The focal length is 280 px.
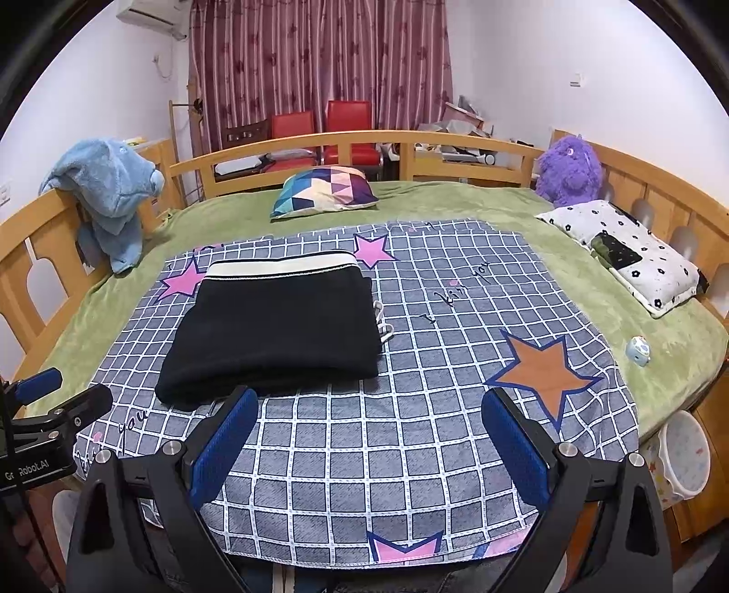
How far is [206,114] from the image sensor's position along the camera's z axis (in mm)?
1778

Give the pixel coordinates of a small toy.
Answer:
(639, 351)

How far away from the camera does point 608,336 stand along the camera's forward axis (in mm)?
411

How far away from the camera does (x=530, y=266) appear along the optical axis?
591mm

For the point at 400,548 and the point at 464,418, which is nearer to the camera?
the point at 400,548

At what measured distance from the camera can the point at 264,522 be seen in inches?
8.68

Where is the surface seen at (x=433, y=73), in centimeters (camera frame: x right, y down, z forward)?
(58.3, -216.9, 184.0)

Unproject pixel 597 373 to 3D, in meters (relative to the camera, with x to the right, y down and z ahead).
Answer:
(0.363, 0.101, 0.332)

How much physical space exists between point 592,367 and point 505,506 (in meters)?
0.280

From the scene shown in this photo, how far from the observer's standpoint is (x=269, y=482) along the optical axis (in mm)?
254

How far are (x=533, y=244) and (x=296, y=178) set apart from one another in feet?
2.817

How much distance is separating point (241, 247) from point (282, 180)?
2.042ft

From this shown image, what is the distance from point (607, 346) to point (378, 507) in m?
0.449

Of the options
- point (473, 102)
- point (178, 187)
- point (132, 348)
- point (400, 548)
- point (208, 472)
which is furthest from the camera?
point (473, 102)

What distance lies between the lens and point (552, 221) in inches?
35.26

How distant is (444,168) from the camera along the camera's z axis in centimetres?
117.6

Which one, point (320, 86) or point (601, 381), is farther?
point (320, 86)

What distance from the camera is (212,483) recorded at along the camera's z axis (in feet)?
0.215
